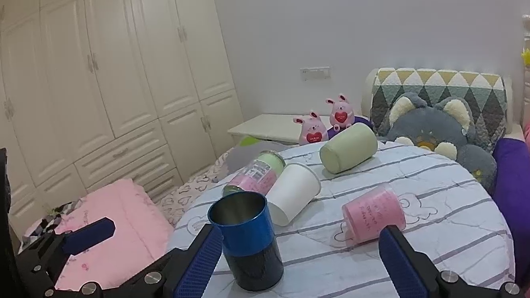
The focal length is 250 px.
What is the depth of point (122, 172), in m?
1.52
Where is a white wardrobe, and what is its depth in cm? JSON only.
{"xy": [108, 74], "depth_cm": 130.0}
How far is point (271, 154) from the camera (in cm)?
47.9
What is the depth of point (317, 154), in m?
0.57
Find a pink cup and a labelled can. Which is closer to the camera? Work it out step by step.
Pink cup: at (375, 210), depth ≈ 28.7 cm
Labelled can: at (263, 172), depth ≈ 42.9 cm
Comparison: 28.7 < 42.9
Closer: pink cup
